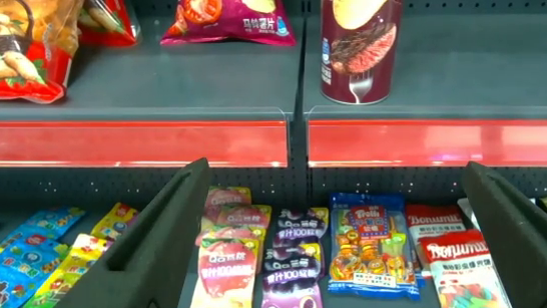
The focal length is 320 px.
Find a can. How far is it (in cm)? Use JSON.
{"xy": [360, 21], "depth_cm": 23.8}
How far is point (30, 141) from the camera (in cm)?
28.0
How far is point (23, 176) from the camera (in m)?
0.69
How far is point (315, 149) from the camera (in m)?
0.27
